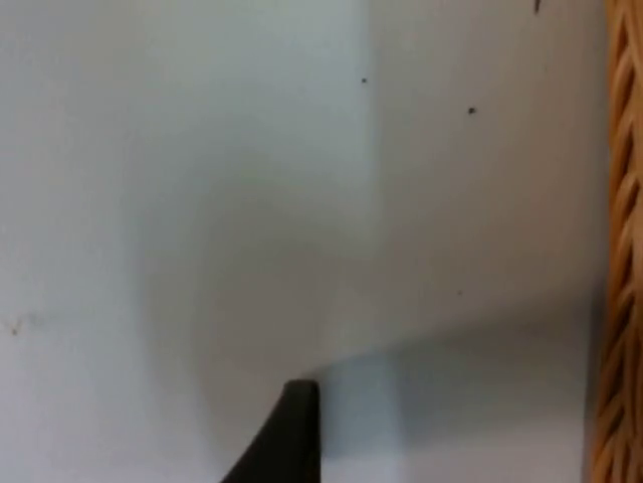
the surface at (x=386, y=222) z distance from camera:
12 cm
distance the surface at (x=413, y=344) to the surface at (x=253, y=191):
5 cm
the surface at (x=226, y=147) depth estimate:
11 cm
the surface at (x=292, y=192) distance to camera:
12 cm
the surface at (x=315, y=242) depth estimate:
12 cm
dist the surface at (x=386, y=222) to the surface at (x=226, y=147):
3 cm
